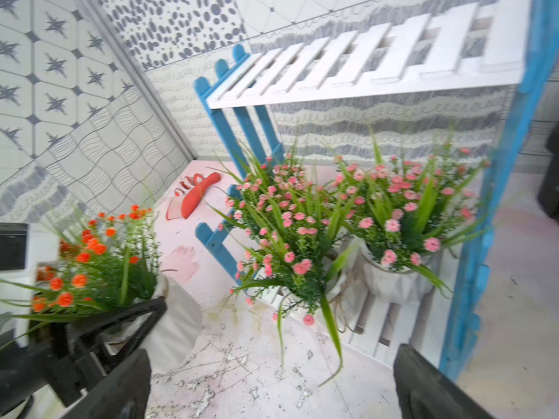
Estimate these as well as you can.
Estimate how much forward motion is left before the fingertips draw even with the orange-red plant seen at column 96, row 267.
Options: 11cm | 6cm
11cm
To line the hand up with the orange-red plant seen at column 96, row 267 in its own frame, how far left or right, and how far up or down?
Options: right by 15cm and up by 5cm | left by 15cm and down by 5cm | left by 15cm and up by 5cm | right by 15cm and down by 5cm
left by 15cm and down by 5cm
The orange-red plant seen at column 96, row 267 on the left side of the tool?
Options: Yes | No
Yes
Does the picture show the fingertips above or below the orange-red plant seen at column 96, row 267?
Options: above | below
below
